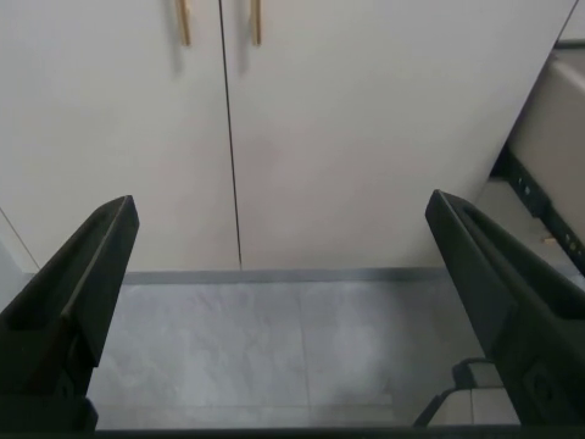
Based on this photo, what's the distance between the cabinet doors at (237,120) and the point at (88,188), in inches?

Around 10 in

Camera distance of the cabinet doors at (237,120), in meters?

Around 0.54 m

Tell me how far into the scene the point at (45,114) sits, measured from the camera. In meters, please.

Around 0.50 m

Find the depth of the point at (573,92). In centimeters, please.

Around 51 cm

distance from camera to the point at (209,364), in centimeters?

Around 74 cm

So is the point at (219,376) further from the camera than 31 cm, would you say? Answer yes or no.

Yes

